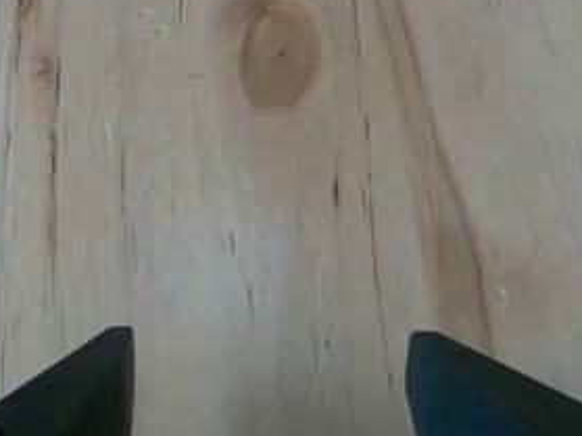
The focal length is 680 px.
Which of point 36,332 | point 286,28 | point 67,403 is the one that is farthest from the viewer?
point 286,28

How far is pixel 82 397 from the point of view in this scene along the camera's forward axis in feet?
0.252

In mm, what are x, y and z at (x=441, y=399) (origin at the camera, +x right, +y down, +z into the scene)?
(20, 25, 95)

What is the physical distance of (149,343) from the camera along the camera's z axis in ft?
0.396

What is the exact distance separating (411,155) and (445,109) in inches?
0.53

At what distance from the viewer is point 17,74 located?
142 millimetres

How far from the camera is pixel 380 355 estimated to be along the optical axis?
0.124m

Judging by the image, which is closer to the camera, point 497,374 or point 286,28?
point 497,374

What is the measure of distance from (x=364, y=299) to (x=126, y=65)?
0.071m

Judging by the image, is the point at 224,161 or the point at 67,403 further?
the point at 224,161

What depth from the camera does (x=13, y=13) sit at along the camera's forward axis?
148 millimetres

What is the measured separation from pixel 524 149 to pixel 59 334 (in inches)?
3.91

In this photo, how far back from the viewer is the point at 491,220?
13.7 cm

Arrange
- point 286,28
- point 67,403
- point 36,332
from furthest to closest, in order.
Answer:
point 286,28
point 36,332
point 67,403

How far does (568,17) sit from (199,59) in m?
0.082

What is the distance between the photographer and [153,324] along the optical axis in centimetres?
12.2

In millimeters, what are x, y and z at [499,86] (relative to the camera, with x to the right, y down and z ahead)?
(43, -27, 150)

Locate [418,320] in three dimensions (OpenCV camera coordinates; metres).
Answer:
(0.023, 0.019, 0.128)

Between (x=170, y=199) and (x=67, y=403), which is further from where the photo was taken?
(x=170, y=199)

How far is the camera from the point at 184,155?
137 mm

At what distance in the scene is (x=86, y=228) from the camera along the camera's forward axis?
12.9 centimetres

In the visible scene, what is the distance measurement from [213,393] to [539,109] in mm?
89

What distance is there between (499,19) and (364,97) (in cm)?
3.7
